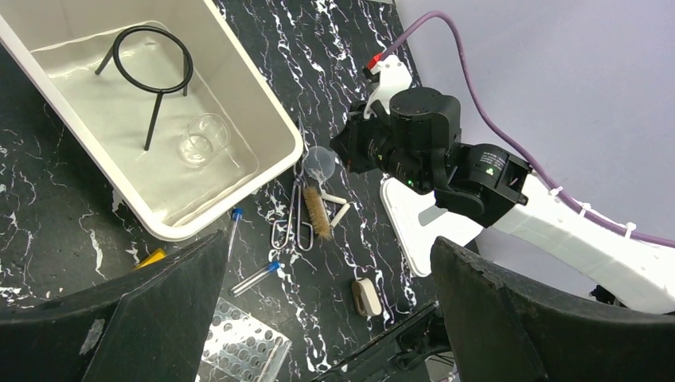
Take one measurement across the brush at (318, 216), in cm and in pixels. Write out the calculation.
Physical span ≈ 9.3 cm
Edge pixels: (309, 186), (325, 238)
Span in pixels = √((325 - 309)² + (238 - 186)²) = 54 px
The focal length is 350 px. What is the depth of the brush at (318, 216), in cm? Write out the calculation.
Depth = focal length × physical span / span in pixels = 350 × 9.3 / 54 = 60.3 cm
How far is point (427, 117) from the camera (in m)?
0.348
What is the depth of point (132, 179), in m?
0.455
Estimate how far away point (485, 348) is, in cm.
9.5
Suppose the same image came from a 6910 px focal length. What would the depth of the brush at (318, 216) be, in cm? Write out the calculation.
Depth = focal length × physical span / span in pixels = 6910 × 9.3 / 54 = 1190.1 cm
